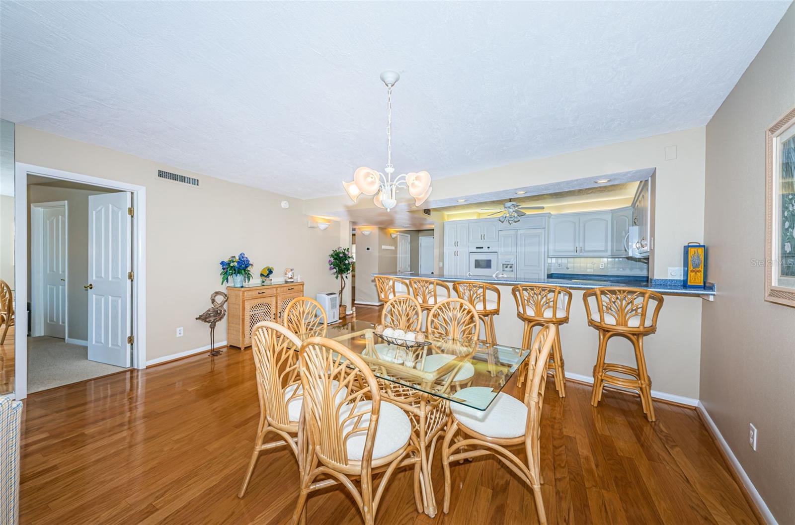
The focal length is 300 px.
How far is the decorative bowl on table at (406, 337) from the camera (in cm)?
209.0
